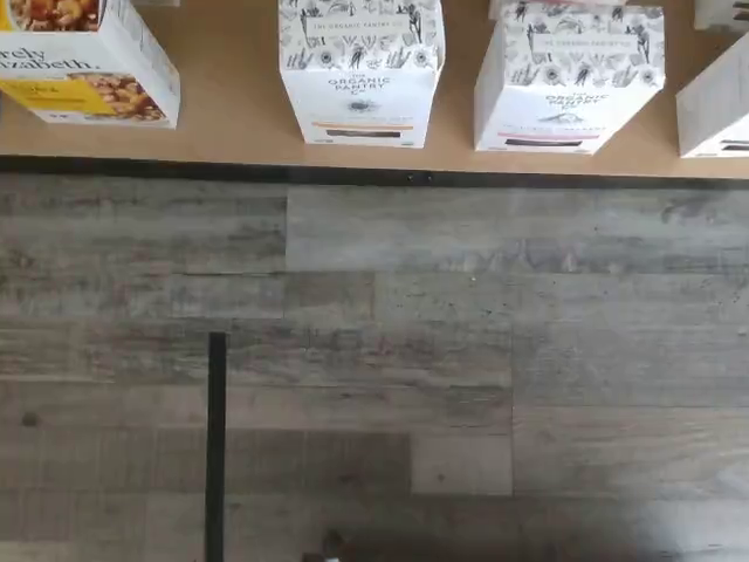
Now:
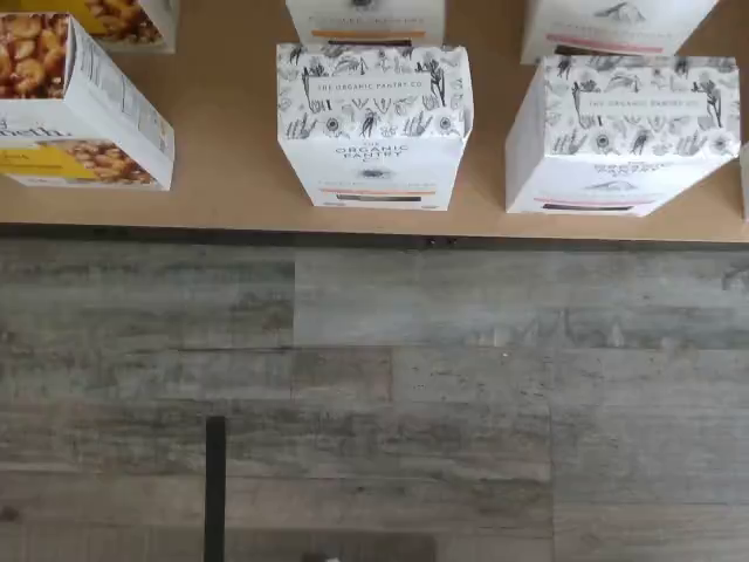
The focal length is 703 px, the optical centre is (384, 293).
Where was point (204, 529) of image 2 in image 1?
[207, 431]
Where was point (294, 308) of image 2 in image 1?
[286, 238]
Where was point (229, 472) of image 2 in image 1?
[229, 381]
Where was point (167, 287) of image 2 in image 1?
[172, 218]
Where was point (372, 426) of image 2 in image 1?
[356, 341]
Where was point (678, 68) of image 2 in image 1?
[614, 14]
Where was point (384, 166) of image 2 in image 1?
[369, 99]
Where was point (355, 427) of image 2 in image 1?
[341, 342]
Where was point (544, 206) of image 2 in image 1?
[507, 142]
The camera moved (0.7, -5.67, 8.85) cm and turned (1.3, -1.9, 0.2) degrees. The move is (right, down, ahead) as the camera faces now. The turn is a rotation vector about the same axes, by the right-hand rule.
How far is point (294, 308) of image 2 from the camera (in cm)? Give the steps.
Same point in image 1: (286, 238)
Lens distortion: small
Without the rotation = (286, 238) rotated by (-1.3, 1.9, -0.2) degrees = (310, 255)
Shift in y = 255 - 308 = -53 px
Pixels from centre = 255 - 293 = -38 px
Depth = (focal length * move down - pixels from centre * move ahead) / shift = (703 * (-5.67) - (-38) * 8.85) / (-53) = (-3986.01 - (-336.3)) / (-53) = -3649.71 / (-53) = 68.9 cm
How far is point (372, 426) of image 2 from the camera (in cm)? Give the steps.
Same point in image 1: (356, 341)
Lens distortion: small
Without the rotation = (356, 341) rotated by (-1.3, 1.9, -0.2) degrees = (379, 357)
Shift in y = 357 - 426 = -69 px
Pixels from centre = 357 - 293 = 64 px
Depth = (focal length * move down - pixels from centre * move ahead) / shift = (703 * (-5.67) - 64 * 8.85) / (-69) = (-3986.01 - 566.4) / (-69) = -4552.41 / (-69) = 66.0 cm
